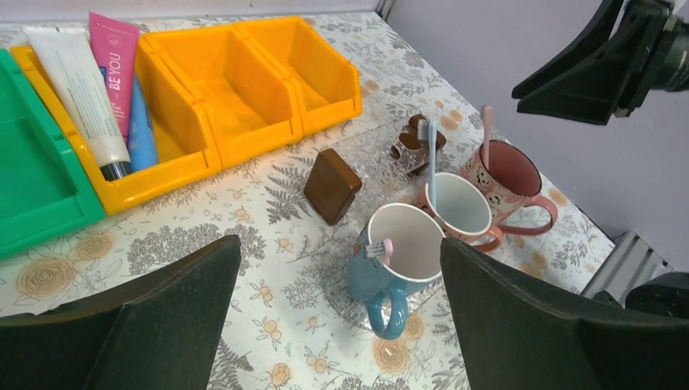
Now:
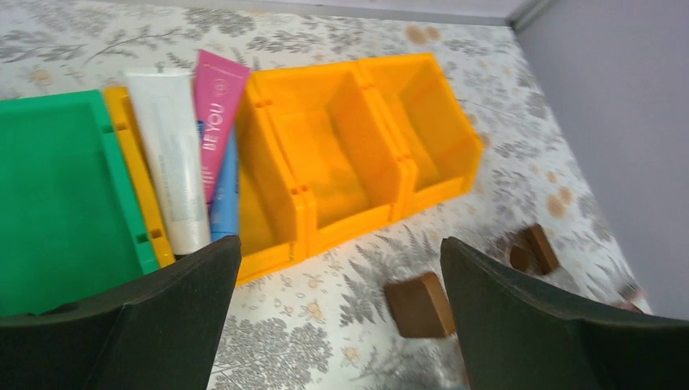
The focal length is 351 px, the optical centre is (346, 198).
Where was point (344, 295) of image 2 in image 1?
[268, 201]
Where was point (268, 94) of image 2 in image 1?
[159, 47]
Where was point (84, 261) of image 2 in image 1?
[13, 198]
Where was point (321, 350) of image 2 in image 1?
[255, 243]
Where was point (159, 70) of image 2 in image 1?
[56, 29]
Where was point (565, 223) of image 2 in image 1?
[461, 134]
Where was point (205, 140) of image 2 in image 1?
[109, 81]
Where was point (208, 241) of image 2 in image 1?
[128, 158]
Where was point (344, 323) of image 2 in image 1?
[272, 221]
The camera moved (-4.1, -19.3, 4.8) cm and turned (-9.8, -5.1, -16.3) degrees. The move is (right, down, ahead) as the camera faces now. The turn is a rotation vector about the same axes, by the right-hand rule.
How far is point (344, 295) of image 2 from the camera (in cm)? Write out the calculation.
Same point in image 1: (268, 201)
Lens distortion: small
Corrected for the turn = (268, 201) rotated by (9.8, 5.1, 16.3) degrees = (310, 124)
Parallax in y = 124 − 295 = -171 px
Pixels from centre = 124 − 198 = -74 px
Depth = (focal length × move down − pixels from centre × move ahead) ÷ parallax = (351 × (-19.3) − (-74) × 4.8) ÷ (-171) = (-6774.3 − (-355.2)) ÷ (-171) = -6419.1 ÷ (-171) = 37.5 cm
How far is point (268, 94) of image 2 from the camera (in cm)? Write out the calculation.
Same point in image 1: (159, 47)
Lens distortion: small
Corrected for the turn = (159, 47) rotated by (9.8, 5.1, 16.3) degrees = (241, -69)
Parallax in y = -69 − 94 = -163 px
Pixels from centre = -69 − 198 = -267 px
Depth = (focal length × move down − pixels from centre × move ahead) ÷ parallax = (351 × (-19.3) − (-267) × 4.8) ÷ (-163) = (-6774.3 − (-1281.6)) ÷ (-163) = -5492.7 ÷ (-163) = 33.7 cm
